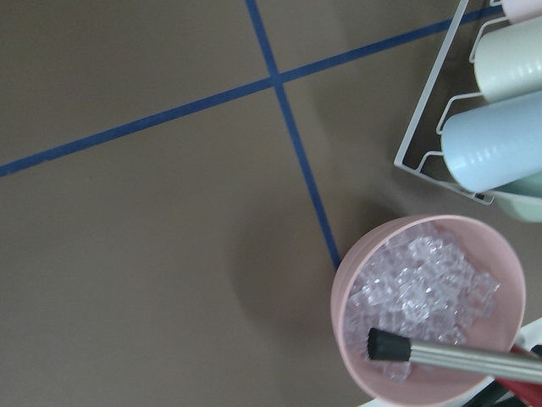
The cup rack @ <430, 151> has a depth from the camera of 44.4 centimeters.
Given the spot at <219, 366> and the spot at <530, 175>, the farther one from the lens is the spot at <219, 366>.
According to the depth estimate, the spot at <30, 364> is 39.3 centimeters from the camera.
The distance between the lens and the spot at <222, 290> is 42.1 centimeters.
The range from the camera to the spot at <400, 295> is 39.7 centimeters.
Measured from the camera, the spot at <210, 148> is 39.5 centimeters away.
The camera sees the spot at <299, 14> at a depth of 39.2 centimeters.
